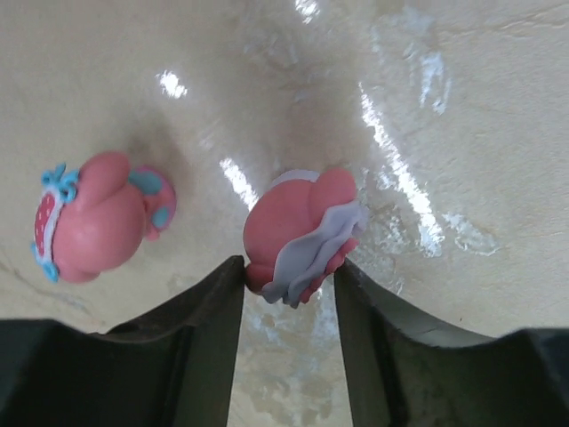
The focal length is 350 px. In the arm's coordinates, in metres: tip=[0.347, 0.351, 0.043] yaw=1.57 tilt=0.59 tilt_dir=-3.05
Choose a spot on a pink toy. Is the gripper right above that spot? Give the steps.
Pink toy: pixel (98, 211)
Going straight down, the gripper lands at: (288, 261)
Error right in the picture ≈ -0.069 m
Error up in the picture ≈ 0.026 m
Picture right, in the arm's axes = (cos(yaw), sin(yaw)) = (cos(1.57), sin(1.57)) = (0.001, 1.000)
Picture up, in the arm's axes = (-sin(yaw), cos(yaw)) = (-1.000, 0.001)
Move = error right × picture right + error up × picture up = -0.069 × (0.001, 1.000) + 0.026 × (-1.000, 0.001) = (-0.026, -0.069) m
New position = tip + move = (0.347, 0.351) + (-0.026, -0.069) = (0.321, 0.282) m
Length of the move = √((-0.026)² + (-0.069)²) = 0.074 m
Lined up (within 0.02 m)? 0.074 ≥ 0.02, so no
